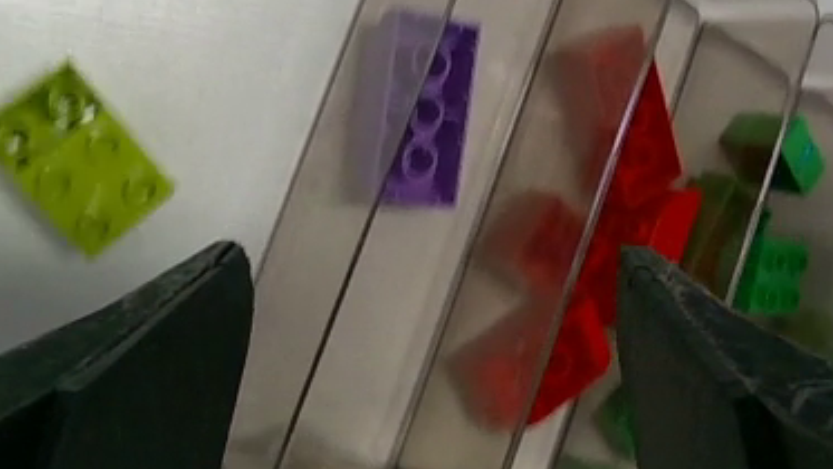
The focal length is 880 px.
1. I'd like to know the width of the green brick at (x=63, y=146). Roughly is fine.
3 centimetres
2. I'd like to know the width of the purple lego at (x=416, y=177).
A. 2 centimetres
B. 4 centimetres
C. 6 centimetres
B
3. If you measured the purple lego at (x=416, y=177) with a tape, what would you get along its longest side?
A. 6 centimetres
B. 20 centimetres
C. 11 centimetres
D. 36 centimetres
A
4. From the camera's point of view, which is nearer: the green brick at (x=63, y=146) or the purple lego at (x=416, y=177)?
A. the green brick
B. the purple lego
A
